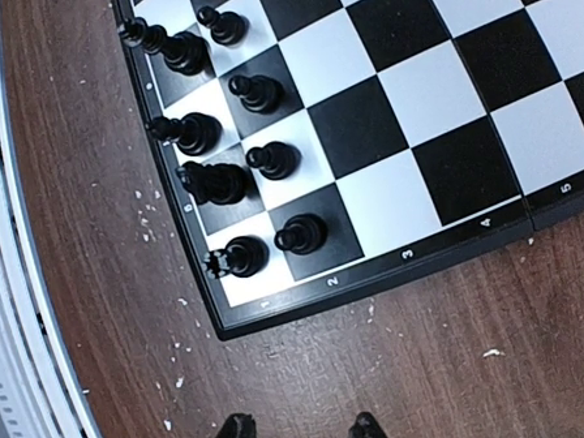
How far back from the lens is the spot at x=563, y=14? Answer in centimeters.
Around 13.2 cm.
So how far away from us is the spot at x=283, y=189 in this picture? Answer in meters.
Maybe 0.179 m.
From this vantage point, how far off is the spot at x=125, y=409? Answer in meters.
Its depth is about 0.246 m.
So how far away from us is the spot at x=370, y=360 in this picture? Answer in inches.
The spot at x=370, y=360 sits about 7.4 in away.
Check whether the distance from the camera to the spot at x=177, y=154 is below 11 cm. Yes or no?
no
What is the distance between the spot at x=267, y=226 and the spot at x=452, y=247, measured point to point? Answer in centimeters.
Looks like 7.4 cm.
